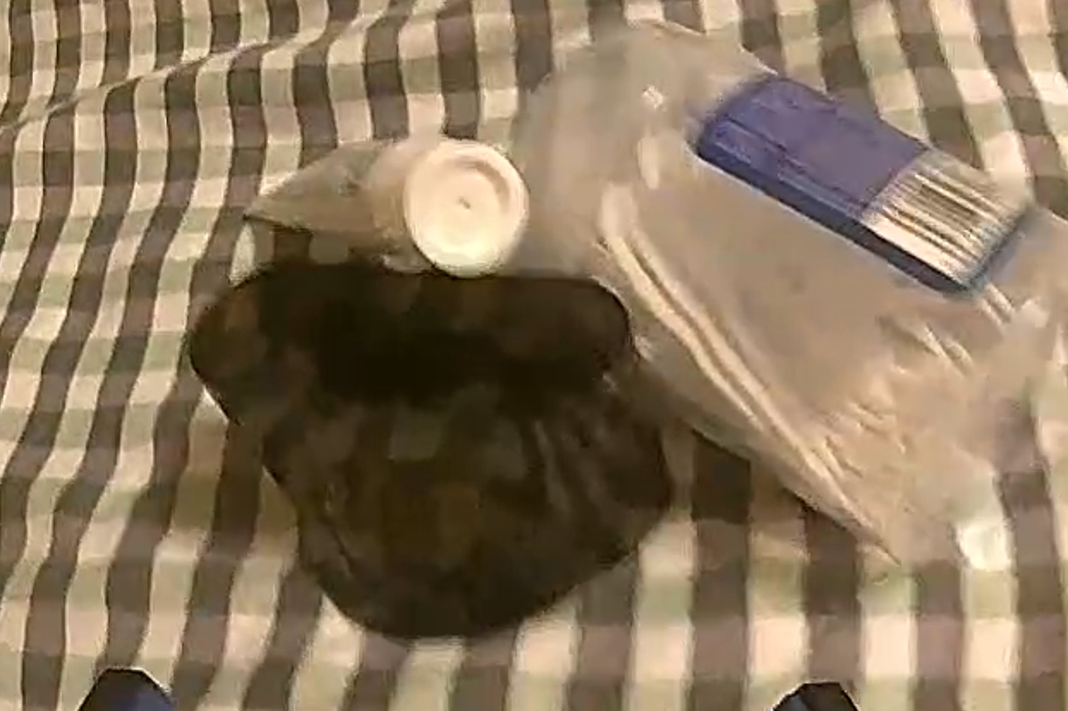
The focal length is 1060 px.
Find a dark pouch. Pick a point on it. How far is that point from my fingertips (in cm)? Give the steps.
Where the fingertips would meet: at (481, 706), depth ≈ 12.9 cm
Dark pouch: at (459, 447), depth ≈ 15.8 cm
Ahead = object depth − fingertip depth = 15.8 − 12.9 = 2.9 cm
Right of the fingertips ≈ -0.3 cm
Down from the fingertips ≈ -3.2 cm
Straight-line distance = √(ahead² + right² + down²) = √(2.9² + (-0.3)² + (-3.2)²) = 4.3 cm
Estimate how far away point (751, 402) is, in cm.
15.7
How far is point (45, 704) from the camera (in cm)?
18.8
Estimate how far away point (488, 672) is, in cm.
16.7
